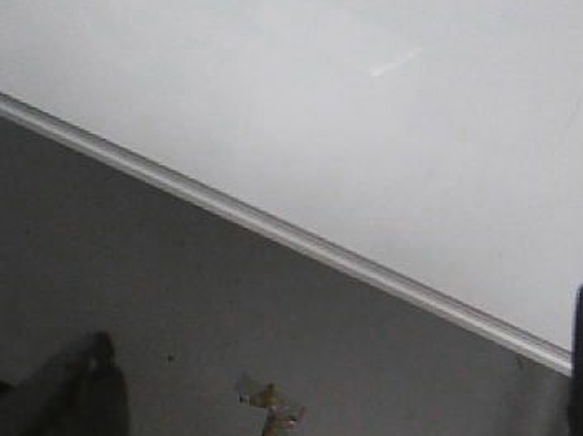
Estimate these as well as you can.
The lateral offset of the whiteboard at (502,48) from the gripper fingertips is 7.0 cm to the right.
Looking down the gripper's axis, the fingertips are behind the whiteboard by 26.7 cm.
